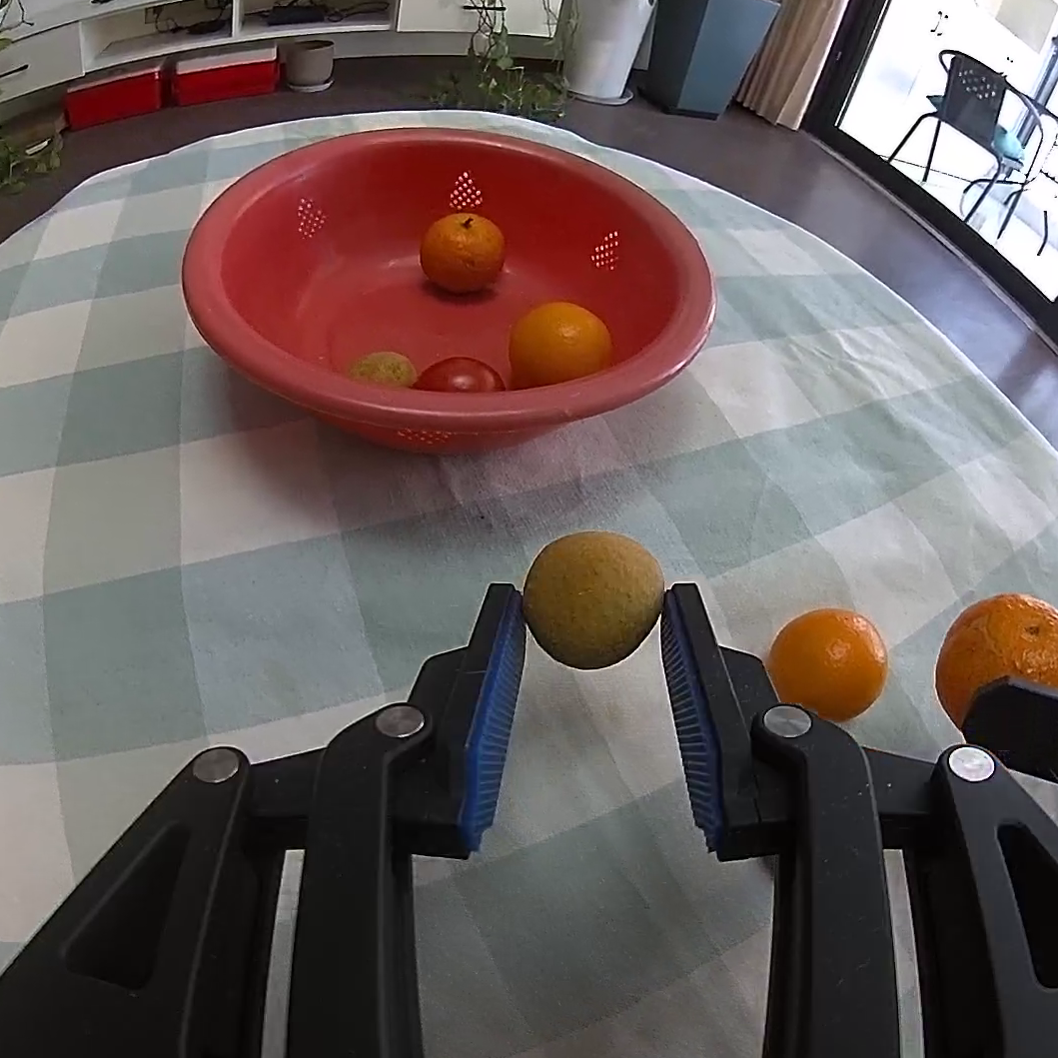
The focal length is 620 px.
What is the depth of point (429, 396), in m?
0.153
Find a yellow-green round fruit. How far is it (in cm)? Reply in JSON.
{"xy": [590, 593], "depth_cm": 11.1}
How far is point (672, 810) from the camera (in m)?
0.149
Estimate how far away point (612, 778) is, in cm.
15.3
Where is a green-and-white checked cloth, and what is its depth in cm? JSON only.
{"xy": [86, 557], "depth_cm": 14.7}
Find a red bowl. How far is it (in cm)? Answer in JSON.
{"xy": [302, 269], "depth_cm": 23.9}
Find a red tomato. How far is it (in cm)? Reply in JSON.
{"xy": [458, 373], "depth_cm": 20.0}
